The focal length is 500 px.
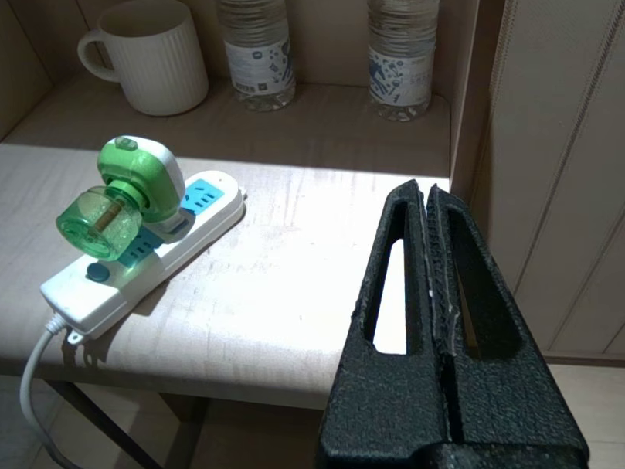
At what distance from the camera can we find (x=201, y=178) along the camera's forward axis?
0.479 m

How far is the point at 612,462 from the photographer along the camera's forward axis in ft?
3.451

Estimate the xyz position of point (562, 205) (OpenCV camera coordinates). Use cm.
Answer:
(37.1, -4.2, 70.1)

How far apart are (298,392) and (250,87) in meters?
0.346

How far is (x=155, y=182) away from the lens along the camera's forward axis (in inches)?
15.11

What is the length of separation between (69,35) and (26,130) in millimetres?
132

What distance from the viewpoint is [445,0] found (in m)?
0.509

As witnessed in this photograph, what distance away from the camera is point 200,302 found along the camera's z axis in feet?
1.403

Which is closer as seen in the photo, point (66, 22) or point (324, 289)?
point (324, 289)

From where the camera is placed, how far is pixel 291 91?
1.962 feet

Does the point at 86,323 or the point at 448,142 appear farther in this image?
the point at 448,142

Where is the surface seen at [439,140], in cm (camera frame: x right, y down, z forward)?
(14.0, -10.4, 53.3)

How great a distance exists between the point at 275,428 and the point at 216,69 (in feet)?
2.769

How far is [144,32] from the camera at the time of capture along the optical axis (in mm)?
601

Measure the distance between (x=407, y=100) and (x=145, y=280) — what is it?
32.6cm

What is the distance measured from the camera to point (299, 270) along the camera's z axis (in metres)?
0.435

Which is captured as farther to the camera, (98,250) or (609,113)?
(609,113)

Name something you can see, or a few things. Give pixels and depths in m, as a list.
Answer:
- pale table (271, 282): 0.431 m
- white power strip (144, 254): 0.424 m
